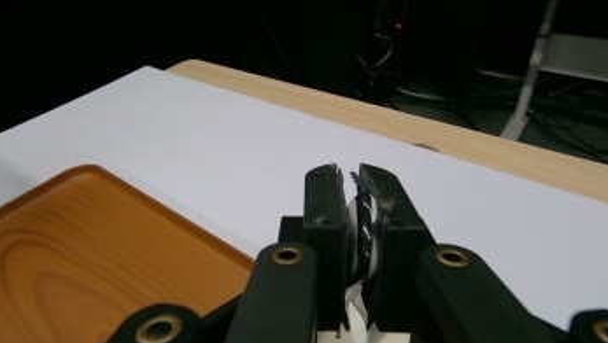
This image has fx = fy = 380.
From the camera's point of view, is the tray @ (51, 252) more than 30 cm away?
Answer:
yes
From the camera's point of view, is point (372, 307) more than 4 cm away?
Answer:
yes
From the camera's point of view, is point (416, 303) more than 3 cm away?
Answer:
yes
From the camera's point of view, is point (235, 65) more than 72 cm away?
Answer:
yes
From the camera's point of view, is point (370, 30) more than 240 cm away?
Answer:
no
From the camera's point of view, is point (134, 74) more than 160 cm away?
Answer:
no
